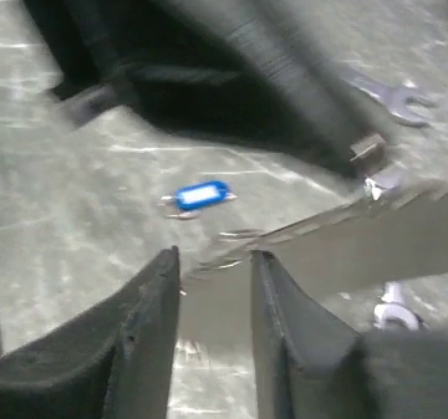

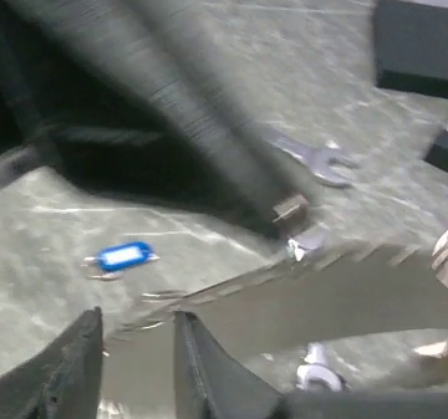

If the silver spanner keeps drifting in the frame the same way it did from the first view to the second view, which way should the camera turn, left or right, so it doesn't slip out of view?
left
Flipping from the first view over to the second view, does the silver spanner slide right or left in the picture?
left
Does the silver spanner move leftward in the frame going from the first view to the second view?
yes
